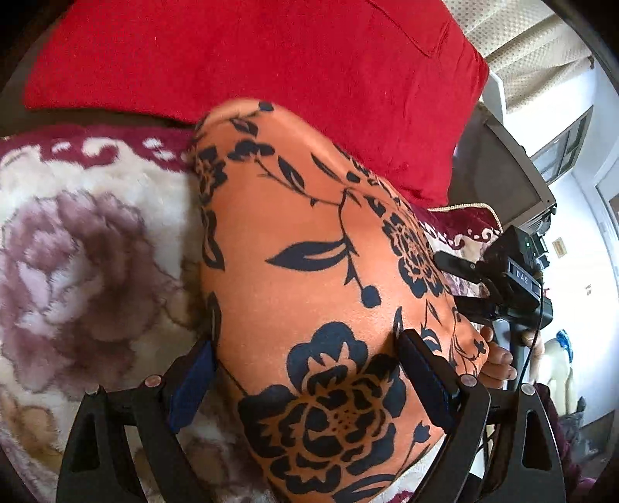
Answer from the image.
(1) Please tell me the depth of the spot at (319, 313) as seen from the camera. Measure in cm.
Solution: 8.8cm
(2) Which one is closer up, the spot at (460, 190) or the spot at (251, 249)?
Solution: The spot at (251, 249)
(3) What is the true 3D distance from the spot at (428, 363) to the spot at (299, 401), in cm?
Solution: 5.0cm
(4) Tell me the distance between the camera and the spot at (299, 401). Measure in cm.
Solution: 7.5cm
